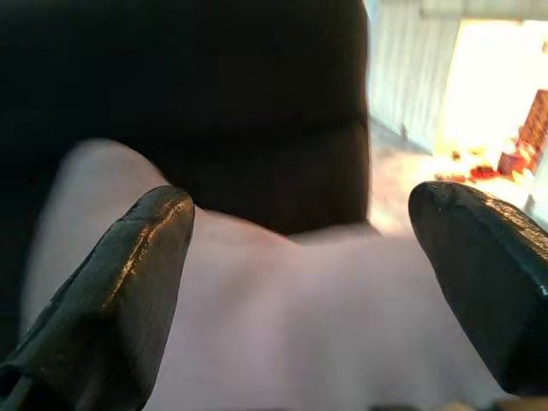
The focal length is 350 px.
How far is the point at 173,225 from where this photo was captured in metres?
0.082

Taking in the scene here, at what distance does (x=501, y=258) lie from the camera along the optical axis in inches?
2.62

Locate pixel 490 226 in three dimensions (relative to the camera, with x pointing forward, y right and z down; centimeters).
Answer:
(7.0, 4.4, 0.5)

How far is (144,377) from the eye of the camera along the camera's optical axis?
6.7 cm

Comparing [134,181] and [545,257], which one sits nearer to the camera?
[545,257]

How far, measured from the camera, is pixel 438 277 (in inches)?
3.53

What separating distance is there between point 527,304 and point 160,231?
0.236 feet

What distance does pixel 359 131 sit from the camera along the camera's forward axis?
449 mm

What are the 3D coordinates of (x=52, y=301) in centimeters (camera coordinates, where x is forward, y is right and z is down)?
(5.8, -3.8, 1.7)

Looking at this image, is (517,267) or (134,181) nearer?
(517,267)

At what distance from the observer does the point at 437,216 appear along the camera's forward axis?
87mm

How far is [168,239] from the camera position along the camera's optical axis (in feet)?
0.253

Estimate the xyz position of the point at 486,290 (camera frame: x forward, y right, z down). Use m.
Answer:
(0.071, 0.044, 0.019)

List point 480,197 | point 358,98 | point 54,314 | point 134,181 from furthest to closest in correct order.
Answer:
point 358,98 > point 134,181 > point 480,197 > point 54,314

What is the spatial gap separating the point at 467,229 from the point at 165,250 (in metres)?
0.067

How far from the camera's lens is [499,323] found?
0.069m

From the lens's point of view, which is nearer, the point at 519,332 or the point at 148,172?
the point at 519,332

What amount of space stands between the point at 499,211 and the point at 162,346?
0.258 feet

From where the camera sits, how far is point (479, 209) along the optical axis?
0.075 m

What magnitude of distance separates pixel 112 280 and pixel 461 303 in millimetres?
76

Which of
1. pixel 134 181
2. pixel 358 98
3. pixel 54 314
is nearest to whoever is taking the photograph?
pixel 54 314

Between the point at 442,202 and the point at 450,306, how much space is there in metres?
0.026

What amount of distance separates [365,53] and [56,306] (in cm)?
42.7
